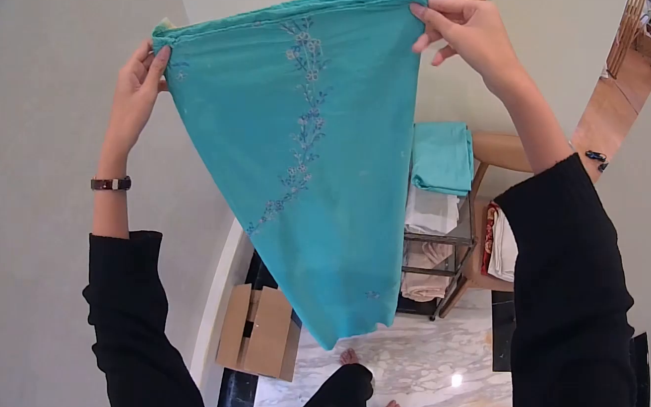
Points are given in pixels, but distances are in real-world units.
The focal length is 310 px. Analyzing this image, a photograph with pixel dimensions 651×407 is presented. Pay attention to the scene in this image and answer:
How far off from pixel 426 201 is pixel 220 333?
1087 mm

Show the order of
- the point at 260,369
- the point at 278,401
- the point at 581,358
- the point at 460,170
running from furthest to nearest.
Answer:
the point at 278,401 > the point at 260,369 > the point at 460,170 > the point at 581,358

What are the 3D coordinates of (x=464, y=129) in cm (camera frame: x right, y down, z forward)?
(47.9, -26.9, 97.5)

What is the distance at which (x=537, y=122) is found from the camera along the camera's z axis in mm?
208

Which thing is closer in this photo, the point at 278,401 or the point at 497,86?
the point at 497,86

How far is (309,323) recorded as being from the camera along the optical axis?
1006 millimetres

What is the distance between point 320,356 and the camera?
4.582 ft

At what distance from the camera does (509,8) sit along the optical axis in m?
1.380

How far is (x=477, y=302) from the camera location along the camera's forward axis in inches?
55.33

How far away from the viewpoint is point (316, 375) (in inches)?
53.18

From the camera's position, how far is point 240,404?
129.4cm

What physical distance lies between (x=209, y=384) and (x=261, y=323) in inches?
18.00

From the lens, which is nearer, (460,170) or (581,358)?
(581,358)

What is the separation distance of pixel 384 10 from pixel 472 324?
1.513 metres

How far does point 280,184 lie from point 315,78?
19.6 cm

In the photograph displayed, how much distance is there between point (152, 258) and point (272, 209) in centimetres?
22.5

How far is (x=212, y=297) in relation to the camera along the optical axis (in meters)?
1.331

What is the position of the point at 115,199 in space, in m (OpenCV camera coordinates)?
(-0.229, -0.009, 0.275)

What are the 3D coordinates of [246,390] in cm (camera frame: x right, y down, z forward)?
(-45.0, 95.3, 134.3)

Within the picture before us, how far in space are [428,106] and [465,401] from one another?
1.364 m

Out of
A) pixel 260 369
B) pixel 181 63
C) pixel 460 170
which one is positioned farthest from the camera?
pixel 260 369

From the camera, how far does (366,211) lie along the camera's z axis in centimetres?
53.9
